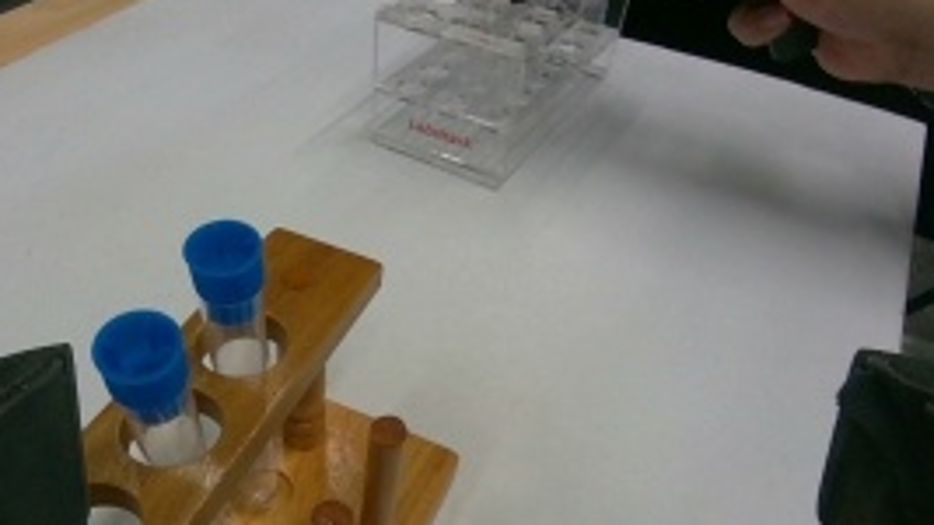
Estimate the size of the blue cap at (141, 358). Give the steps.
Real size ≈ 2.1 cm
Edge pixels: (126, 313), (162, 419)
Size in pixels = √((162 − 126)² + (419 − 313)²) = 112 px
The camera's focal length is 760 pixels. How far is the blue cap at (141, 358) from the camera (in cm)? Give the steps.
Depth = focal length × real size ÷ size in pixels = 760 × 2.1 ÷ 112 = 14.2 cm
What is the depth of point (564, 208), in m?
0.38
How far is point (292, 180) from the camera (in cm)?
38.8
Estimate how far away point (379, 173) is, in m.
0.40
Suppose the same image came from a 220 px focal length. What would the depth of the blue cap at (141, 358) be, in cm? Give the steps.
Depth = focal length × real size ÷ size in pixels = 220 × 2.1 ÷ 112 = 4.1 cm
